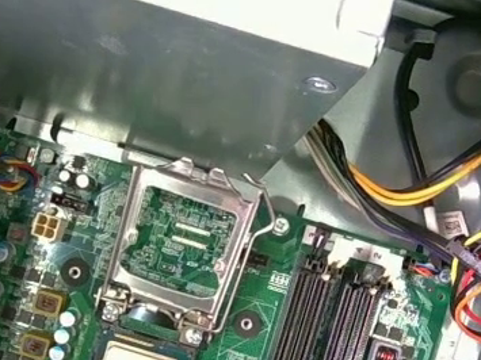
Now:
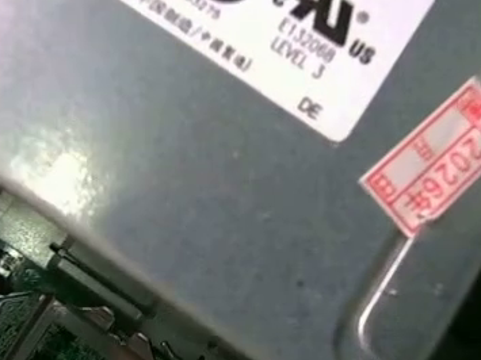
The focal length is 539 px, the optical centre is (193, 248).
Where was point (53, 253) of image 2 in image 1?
[122, 150]
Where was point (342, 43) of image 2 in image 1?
out of view
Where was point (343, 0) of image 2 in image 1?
out of view
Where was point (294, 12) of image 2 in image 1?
out of view
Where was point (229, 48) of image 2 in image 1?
out of view
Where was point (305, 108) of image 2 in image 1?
out of view
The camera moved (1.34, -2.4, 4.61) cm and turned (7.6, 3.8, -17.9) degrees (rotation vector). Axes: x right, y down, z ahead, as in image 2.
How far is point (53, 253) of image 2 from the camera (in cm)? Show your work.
Same point in image 1: (122, 150)
Lens distortion: small
With the camera's turn undone = (122, 150) rotated by (-7.6, -3.8, 17.9) degrees = (110, 199)
Parallax in x = 110 - 53 = 57 px
Pixels from centre = 110 - 193 = -83 px
Depth = (focal length × move right - pixels from centre × move ahead) / parallax = (539 × 1.34 - (-83) × 4.61) / 57 = (722.26 - (-382.63)) / 57 = 1104.89 / 57 = 19.4 cm
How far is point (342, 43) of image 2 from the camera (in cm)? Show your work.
Same point in image 1: out of view, so can't triangulate
Depth ≈ 4.7 cm
